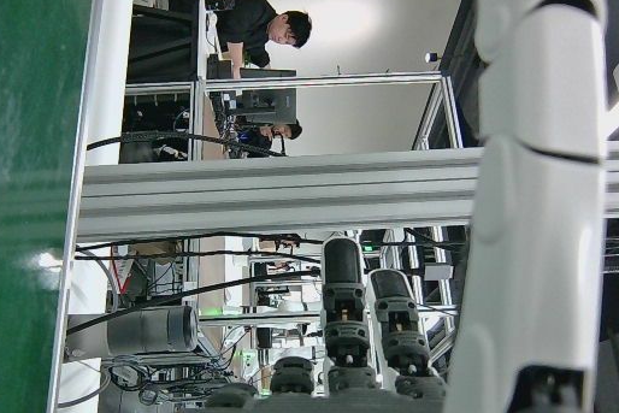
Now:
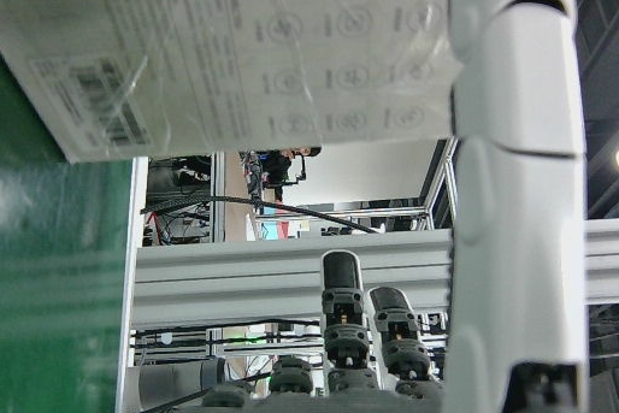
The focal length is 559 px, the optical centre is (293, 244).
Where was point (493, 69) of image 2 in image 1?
moved
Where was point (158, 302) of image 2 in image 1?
[114, 215]
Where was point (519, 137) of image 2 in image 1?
moved
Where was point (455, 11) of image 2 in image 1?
moved
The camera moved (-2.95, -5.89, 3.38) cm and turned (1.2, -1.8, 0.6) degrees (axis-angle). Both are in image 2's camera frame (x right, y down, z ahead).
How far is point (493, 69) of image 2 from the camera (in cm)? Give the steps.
In image 1: it moved, so can't triangulate
Estimated depth ≈ 7.6 cm
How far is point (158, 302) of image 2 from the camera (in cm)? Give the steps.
In image 1: (114, 215)
Lens distortion: small
With the camera's turn undone = (114, 215) rotated by (-1.2, 1.8, -0.6) degrees = (133, 229)
Parallax in y = 229 − 302 = -73 px
Pixels from centre = 229 − 244 = -15 px
Depth = (focal length × move down − pixels from centre × move ahead) ÷ parallax = (559 × (-5.89) − (-15) × 3.38) ÷ (-73) = (-3292.51 − (-50.7)) ÷ (-73) = -3241.81 ÷ (-73) = 44.4 cm
